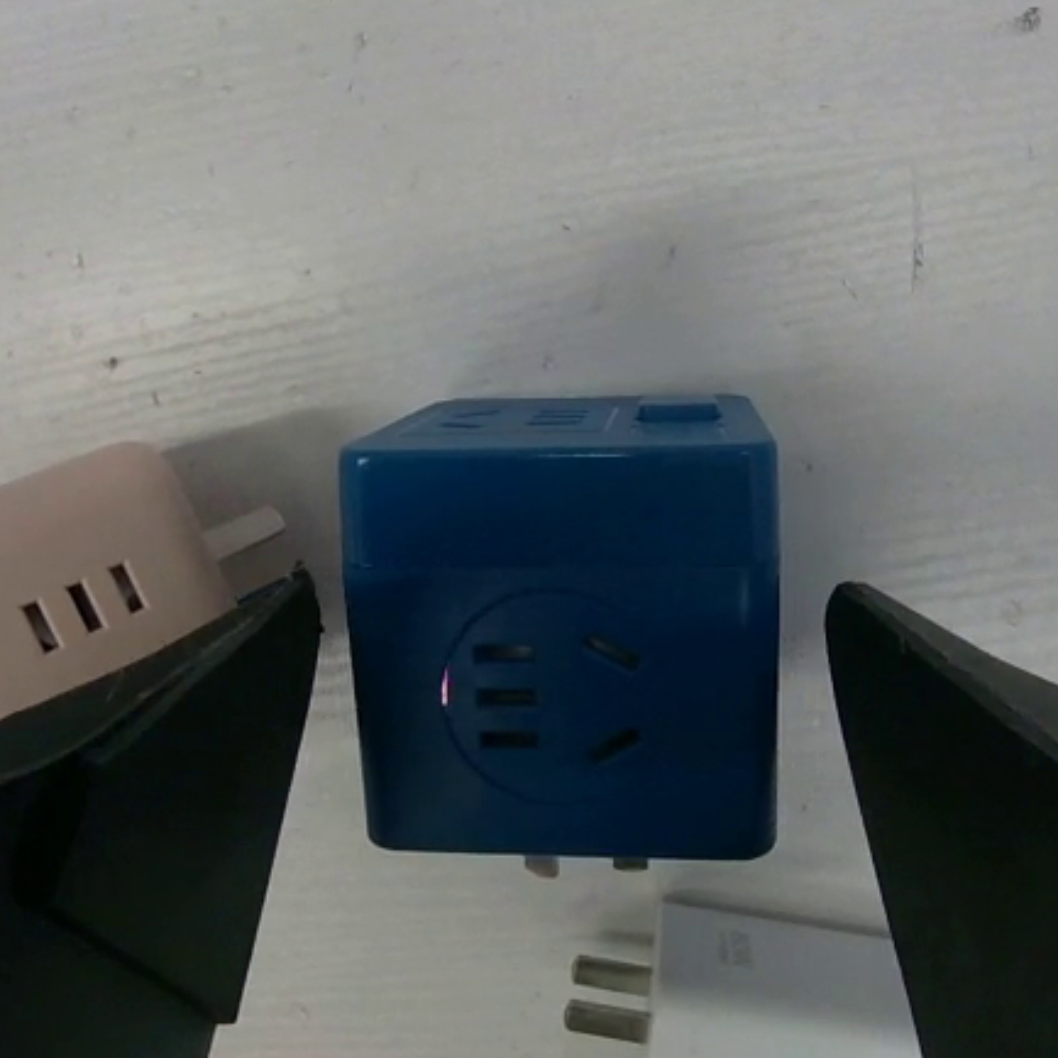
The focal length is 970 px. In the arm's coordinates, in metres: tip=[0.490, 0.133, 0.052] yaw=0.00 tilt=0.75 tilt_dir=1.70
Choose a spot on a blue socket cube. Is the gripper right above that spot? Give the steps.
Blue socket cube: at (563, 560)
Spot straight below the gripper: (570, 607)
Offset right in the image ≈ 0.002 m
Offset up in the image ≈ 0.012 m
Image right, in the arm's axes = (cos(yaw), sin(yaw)) = (cos(0.00), sin(0.00)) = (1.000, 0.000)
Image up, in the arm's axes = (-sin(yaw), cos(yaw)) = (0.000, 1.000)
Move = offset right * image right + offset up * image up = 0.002 * (1.000, 0.000) + 0.012 * (0.000, 1.000) = (0.002, 0.012) m
New position = tip + move = (0.490, 0.133) + (0.002, 0.012) = (0.492, 0.145) m
Length of the move = sqrt(0.002^2 + 0.012^2) = 0.012 m
Lined up (within 0.02 m)? 0.012 < 0.02, so yes
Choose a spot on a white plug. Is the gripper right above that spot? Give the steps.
White plug: at (741, 988)
Spot straight below the gripper: (570, 607)
Offset right in the image ≈ 0.029 m
Offset up in the image ≈ -0.075 m
Image right, in the arm's axes = (cos(yaw), sin(yaw)) = (cos(0.00), sin(0.00)) = (1.000, 0.000)
Image up, in the arm's axes = (-sin(yaw), cos(yaw)) = (0.000, 1.000)
Move = offset right * image right + offset up * image up = 0.029 * (1.000, 0.000) + (-0.075) * (0.000, 1.000) = (0.029, -0.075) m
New position = tip + move = (0.490, 0.133) + (0.029, -0.075) = (0.519, 0.058) m
Length of the move = sqrt(0.029^2 + (-0.075)^2) = 0.080 m
Lined up (within 0.02 m)? 0.080 >= 0.02, so no
